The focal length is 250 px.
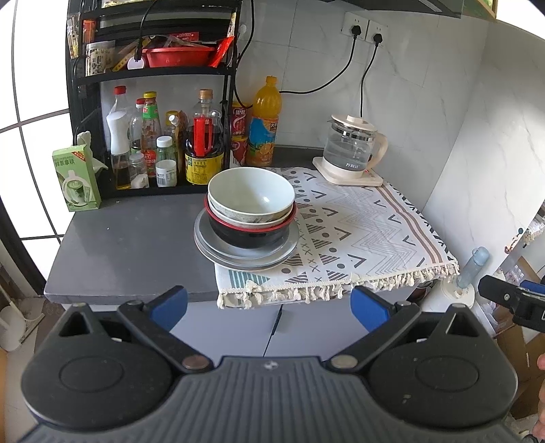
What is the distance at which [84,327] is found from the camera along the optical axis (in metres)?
0.071

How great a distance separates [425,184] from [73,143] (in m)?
1.441

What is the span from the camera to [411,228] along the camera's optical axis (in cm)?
64.4

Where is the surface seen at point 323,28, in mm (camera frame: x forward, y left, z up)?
(573, -158, 591)

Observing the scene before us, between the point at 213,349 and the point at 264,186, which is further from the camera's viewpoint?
the point at 213,349

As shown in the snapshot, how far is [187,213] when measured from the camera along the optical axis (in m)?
0.563

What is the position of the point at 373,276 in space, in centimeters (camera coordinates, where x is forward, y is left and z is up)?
(49.6, -21.5, -10.1)

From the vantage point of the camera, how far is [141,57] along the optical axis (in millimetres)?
431

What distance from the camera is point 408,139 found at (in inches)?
36.31

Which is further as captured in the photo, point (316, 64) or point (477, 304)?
point (477, 304)

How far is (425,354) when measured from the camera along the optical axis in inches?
2.22

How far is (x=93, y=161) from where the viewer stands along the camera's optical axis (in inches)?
20.97

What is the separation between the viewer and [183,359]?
60 millimetres

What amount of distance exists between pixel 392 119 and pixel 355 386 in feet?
3.345

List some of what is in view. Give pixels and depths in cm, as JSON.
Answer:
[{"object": "patterned cloth", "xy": [358, 232], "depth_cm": 59.1}, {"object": "black bowl", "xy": [252, 235], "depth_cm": 41.3}, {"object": "desk", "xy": [129, 245], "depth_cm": 46.1}, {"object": "white bowl", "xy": [252, 194], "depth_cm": 49.7}, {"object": "metal plates", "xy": [245, 256], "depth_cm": 43.0}]

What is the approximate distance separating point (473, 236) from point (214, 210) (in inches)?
47.27

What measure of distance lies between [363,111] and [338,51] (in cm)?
24.5

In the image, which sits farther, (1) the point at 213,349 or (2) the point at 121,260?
(1) the point at 213,349
